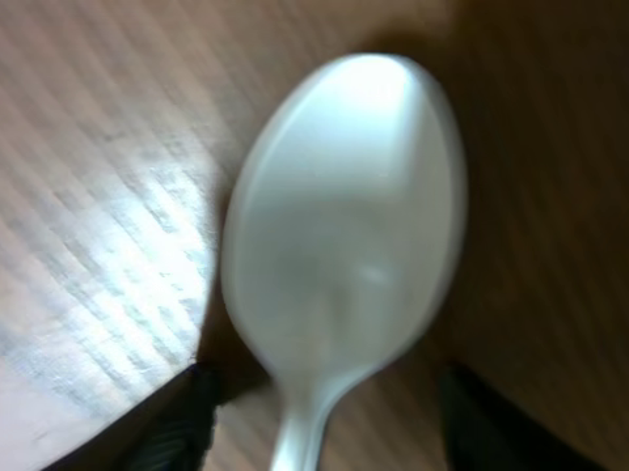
How far left/right must the TCP travel to sit in line with the white spoon located at (343,230)? Answer: 0.2 in to the right.
Determine the vertical component, in the gripper camera image, of the white spoon located at (343,230)'s offset from the gripper's pointing line. Answer: 1.6 in up.
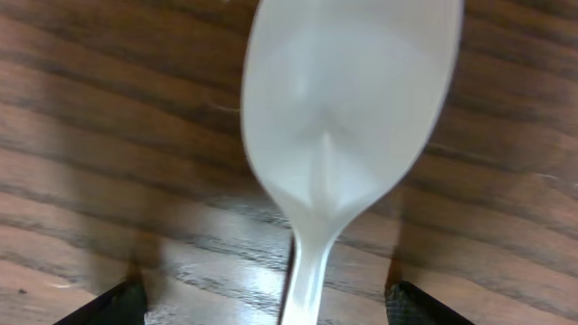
How far left/right must the TCP travel to sit in line with the white spoon located at (350,58)? Answer: 0.7 in to the right.
Determine the vertical component, in the gripper camera image, of the white spoon located at (350,58)'s offset from the gripper's pointing line. Answer: 2.5 in up.
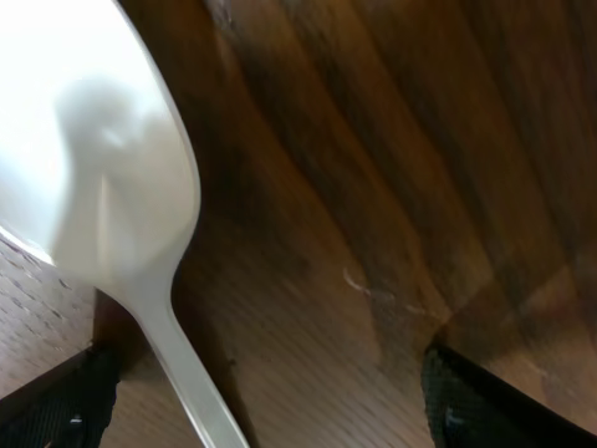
How far left/right must the TCP travel to sit in line with the spoon located at (19,85)? Answer: 1.4 in to the left.
Determine the vertical component, in the gripper camera image, of the spoon located at (19,85)'s offset from the gripper's pointing line. Answer: 2.5 in up.
